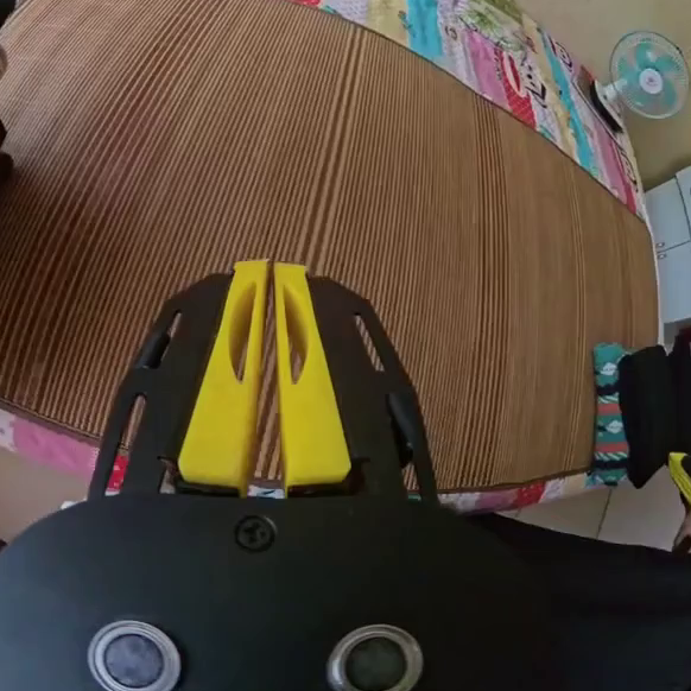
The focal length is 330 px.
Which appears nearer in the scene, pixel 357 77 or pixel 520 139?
pixel 357 77

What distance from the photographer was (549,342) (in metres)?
0.679

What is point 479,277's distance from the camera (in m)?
0.592

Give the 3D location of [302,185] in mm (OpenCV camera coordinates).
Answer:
(-58, -233, 448)

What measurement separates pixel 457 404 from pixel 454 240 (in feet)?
0.940

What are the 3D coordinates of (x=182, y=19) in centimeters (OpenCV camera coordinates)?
(-26.5, -56.8, 34.4)

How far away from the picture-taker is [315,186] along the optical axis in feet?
1.497

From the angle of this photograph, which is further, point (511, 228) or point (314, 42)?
point (511, 228)

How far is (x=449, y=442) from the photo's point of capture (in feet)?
1.881

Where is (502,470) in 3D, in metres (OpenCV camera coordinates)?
(0.321, 0.259, 0.635)

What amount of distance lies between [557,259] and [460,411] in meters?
0.435

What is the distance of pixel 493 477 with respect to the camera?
624 millimetres

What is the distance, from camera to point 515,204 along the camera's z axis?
646 millimetres

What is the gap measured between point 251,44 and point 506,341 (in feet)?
2.388

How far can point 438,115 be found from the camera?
1.859ft

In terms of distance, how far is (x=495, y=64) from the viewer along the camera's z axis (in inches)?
26.69

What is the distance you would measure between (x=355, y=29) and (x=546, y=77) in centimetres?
77.3

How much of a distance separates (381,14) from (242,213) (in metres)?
0.636

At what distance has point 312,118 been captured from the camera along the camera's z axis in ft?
1.485

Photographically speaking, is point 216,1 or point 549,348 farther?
point 549,348

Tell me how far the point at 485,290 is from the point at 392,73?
1.533 ft
